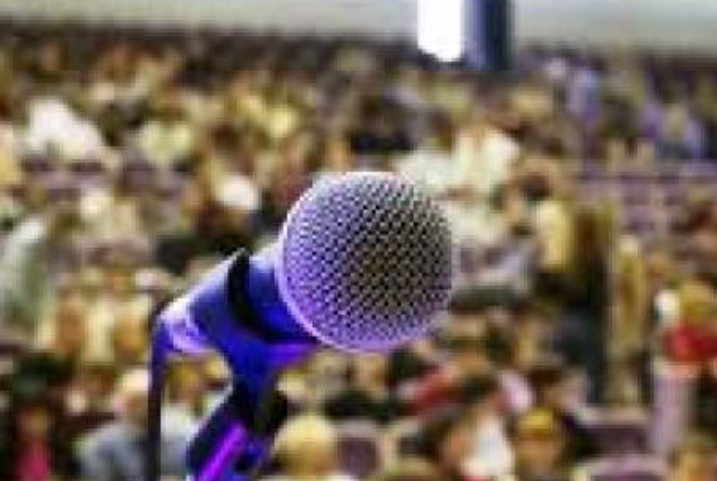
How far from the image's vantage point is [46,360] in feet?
25.6

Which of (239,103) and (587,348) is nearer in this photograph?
(587,348)

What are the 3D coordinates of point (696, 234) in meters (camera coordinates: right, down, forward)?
(2.19, -0.04, 13.72)

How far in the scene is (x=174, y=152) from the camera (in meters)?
14.5

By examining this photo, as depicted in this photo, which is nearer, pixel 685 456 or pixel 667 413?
pixel 685 456

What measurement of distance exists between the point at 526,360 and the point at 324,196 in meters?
6.95

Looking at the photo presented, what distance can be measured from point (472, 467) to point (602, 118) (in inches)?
457

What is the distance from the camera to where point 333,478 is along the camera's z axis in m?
6.47

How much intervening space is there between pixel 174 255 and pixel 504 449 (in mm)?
3553

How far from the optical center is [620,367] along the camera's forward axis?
971 centimetres

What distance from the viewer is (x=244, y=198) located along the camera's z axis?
40.8 ft

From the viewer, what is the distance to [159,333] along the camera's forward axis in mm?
1742

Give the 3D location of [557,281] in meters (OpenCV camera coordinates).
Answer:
(0.90, 0.18, 9.54)

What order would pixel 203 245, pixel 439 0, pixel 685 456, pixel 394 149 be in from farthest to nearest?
pixel 439 0, pixel 394 149, pixel 203 245, pixel 685 456

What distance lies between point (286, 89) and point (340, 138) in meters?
2.67

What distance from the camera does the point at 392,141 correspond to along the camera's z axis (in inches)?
574

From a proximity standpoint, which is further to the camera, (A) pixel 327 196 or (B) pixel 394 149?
(B) pixel 394 149

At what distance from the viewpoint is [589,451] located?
7605 millimetres

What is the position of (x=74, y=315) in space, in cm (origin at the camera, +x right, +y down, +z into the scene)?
(-111, 29, 819)

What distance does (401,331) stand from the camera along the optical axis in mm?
1511

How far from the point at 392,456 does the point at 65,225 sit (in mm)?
3225

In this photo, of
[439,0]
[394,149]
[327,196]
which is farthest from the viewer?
[439,0]

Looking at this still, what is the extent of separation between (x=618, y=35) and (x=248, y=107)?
898 cm
